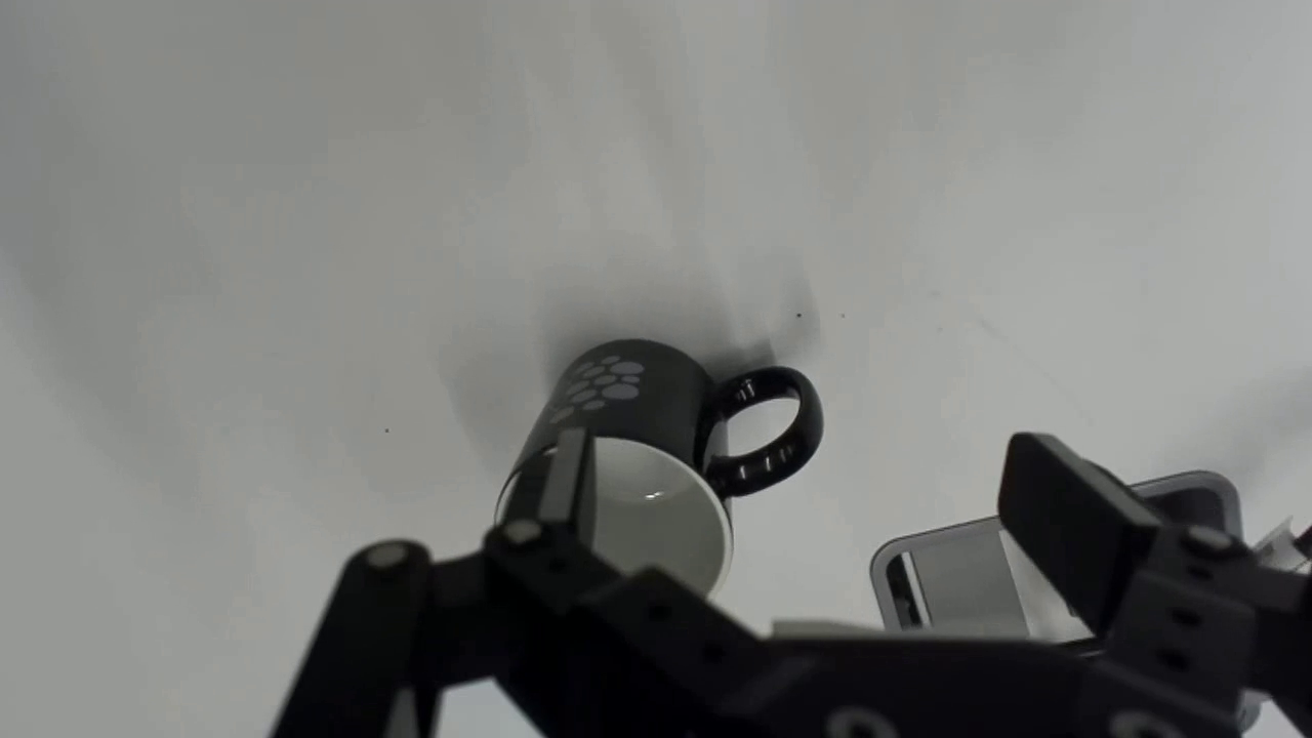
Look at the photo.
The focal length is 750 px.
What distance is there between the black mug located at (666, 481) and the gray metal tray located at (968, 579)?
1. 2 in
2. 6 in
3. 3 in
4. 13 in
2

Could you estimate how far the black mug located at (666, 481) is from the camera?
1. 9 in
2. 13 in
2

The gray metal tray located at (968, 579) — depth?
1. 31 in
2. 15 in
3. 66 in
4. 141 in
2

